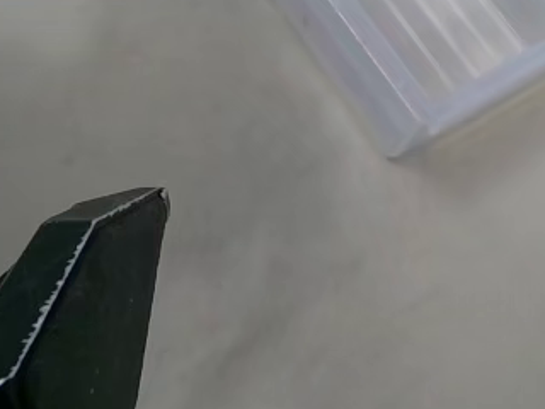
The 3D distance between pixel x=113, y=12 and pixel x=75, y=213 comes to 6.5 inches.
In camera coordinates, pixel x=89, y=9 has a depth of 9.1 inches.
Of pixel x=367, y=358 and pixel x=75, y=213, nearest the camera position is pixel x=75, y=213.
